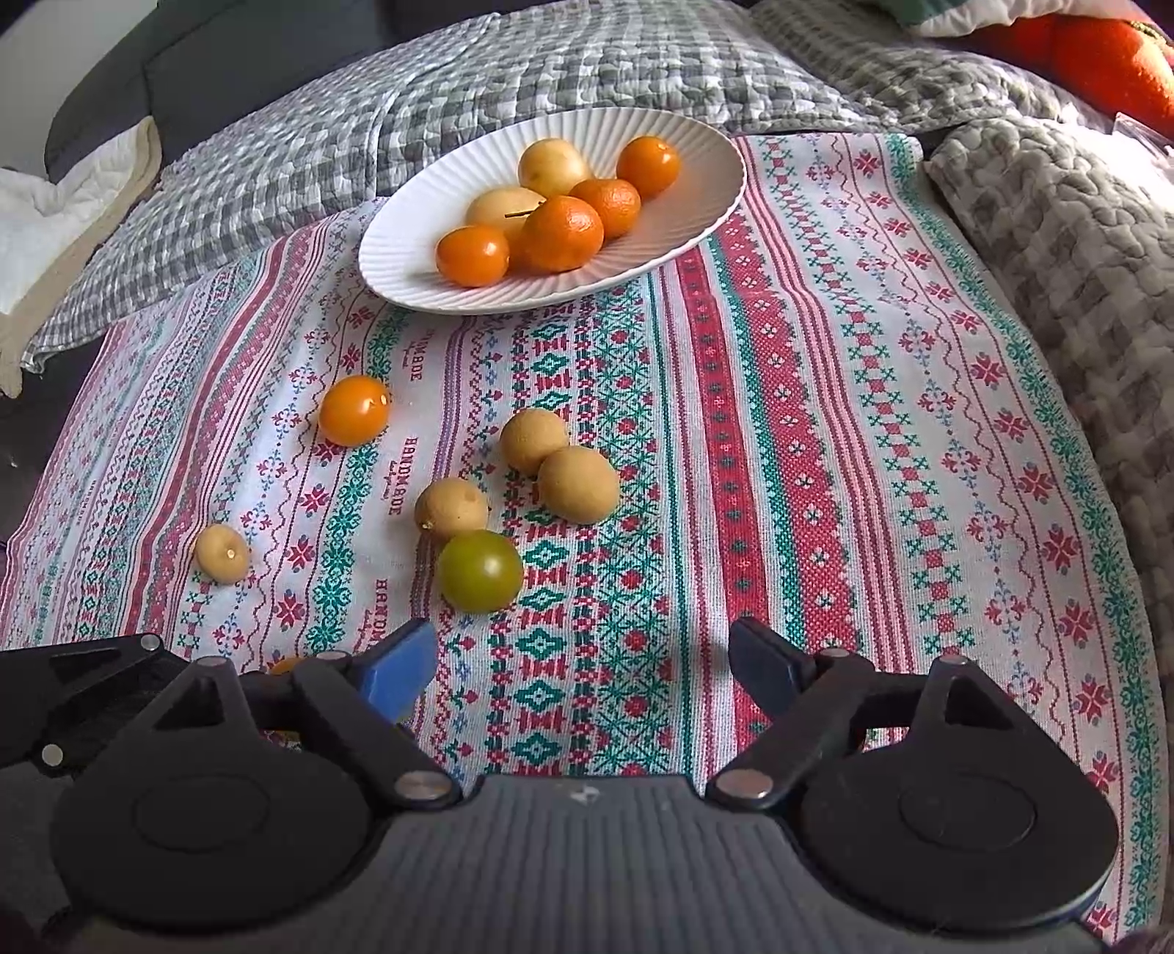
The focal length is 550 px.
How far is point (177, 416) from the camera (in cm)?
29.8
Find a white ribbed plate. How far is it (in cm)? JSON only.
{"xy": [397, 249], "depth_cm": 26.6}
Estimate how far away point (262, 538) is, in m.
0.22
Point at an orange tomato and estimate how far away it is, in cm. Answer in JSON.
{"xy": [352, 415], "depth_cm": 22.8}
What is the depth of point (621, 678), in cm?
16.4
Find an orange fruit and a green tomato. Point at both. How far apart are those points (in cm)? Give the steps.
Orange fruit: at (613, 197), depth: about 23.6 cm
Green tomato: at (478, 568), depth: about 17.1 cm
Difference across the image: about 17.5 cm
Depth difference = 23.6 - 17.1 = 6.5 cm
Distance = sqrt(difference across the image^2 + depth difference^2) = sqrt(17.5^2 + 6.5^2) = 18.7 cm
